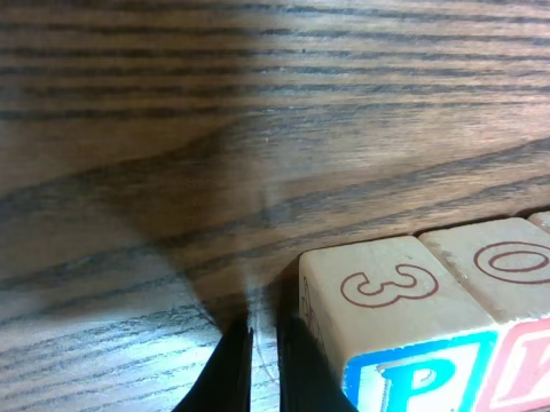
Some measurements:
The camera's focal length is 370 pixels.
Query: What depth would a depth sensor at the camera report for pixel 202,192?
(a) 4 centimetres
(b) 2 centimetres
(c) 8 centimetres
Result: (c)
Query: What depth would a depth sensor at the camera report for pixel 125,169?
(a) 4 centimetres
(b) 2 centimetres
(c) 12 centimetres
(d) 7 centimetres
Result: (d)
Query: What depth would a depth sensor at the camera report for pixel 414,155?
(a) 8 centimetres
(b) 4 centimetres
(c) 16 centimetres
Result: (a)
